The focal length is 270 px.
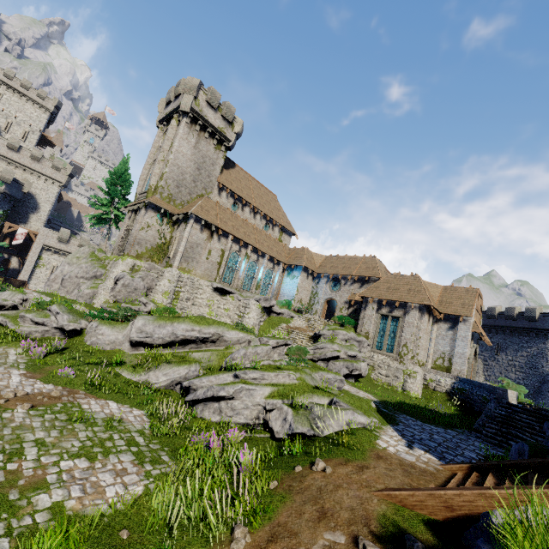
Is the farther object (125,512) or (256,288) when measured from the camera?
(256,288)

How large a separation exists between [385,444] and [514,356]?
4243cm

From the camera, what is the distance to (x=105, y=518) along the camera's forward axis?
5.58 meters

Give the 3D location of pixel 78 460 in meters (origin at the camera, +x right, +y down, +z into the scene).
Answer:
(-5.03, 4.76, 7.04)

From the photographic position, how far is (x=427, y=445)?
9.59 metres

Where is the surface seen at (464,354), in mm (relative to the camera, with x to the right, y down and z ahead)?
(16634, 7022, 24031)

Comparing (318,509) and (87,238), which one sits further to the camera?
(87,238)

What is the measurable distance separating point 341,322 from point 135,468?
2481 cm

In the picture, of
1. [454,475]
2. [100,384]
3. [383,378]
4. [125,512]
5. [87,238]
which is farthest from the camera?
[87,238]

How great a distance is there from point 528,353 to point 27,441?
50499mm

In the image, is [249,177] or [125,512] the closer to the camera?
[125,512]

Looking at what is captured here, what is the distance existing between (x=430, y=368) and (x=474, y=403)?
193 inches

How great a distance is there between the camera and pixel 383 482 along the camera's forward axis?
21.4 ft

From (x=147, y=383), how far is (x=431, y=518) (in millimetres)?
12648

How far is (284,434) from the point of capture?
9922mm

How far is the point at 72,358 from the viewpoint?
13.6 meters

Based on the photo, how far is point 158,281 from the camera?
25375 millimetres

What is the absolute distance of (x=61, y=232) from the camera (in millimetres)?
45125

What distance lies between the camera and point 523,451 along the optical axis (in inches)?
318

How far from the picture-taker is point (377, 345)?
86.8 ft

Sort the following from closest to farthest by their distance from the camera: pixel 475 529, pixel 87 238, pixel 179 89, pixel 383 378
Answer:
pixel 475 529 < pixel 383 378 < pixel 179 89 < pixel 87 238

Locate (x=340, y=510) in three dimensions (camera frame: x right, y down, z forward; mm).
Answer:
(1381, 4974, 5777)

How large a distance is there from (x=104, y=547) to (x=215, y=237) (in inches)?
1030
